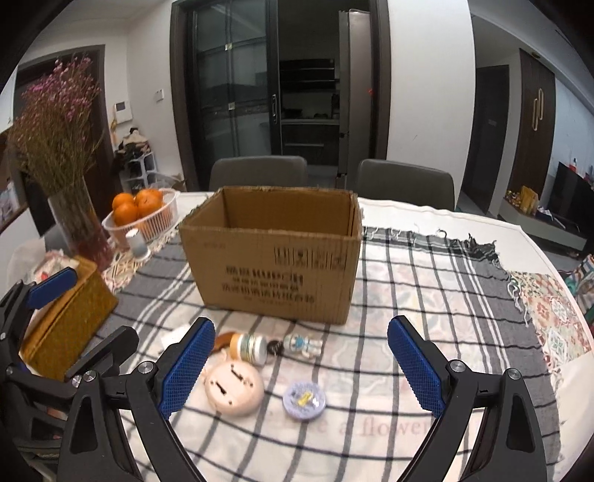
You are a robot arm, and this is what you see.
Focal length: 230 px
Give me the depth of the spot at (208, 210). 13.5 inches
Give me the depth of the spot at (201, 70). 47.0 inches
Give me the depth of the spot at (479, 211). 91.8 inches
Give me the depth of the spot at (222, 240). 10.3 inches
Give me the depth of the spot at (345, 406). 9.0 inches
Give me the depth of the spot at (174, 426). 7.6 inches
